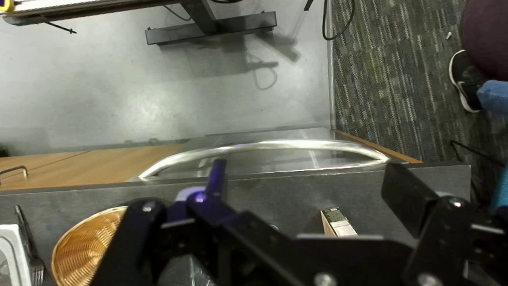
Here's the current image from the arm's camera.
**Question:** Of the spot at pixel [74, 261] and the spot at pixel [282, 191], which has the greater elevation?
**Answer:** The spot at pixel [74, 261]

